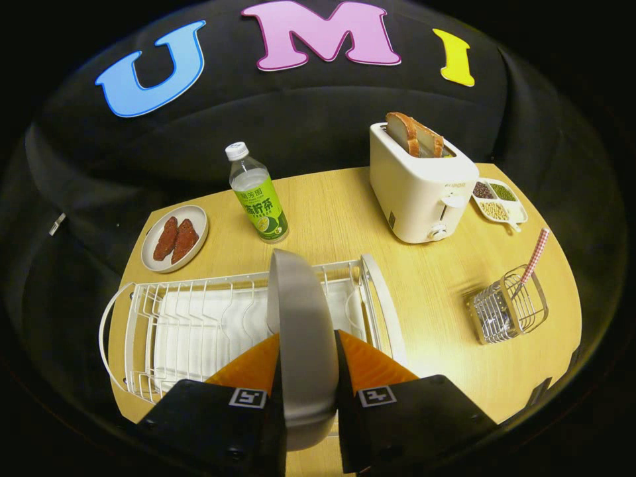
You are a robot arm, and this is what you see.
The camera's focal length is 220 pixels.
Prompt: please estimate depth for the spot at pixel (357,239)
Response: 383 millimetres.

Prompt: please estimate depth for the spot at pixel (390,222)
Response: 372 millimetres.

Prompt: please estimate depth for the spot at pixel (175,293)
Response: 336 millimetres.

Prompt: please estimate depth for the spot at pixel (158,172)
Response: 472 millimetres.

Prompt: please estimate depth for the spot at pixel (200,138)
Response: 427 millimetres.

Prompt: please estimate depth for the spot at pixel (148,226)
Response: 506 millimetres.

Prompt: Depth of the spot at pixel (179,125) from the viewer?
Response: 377 millimetres.

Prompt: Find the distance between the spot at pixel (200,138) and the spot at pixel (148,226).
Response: 337 millimetres.

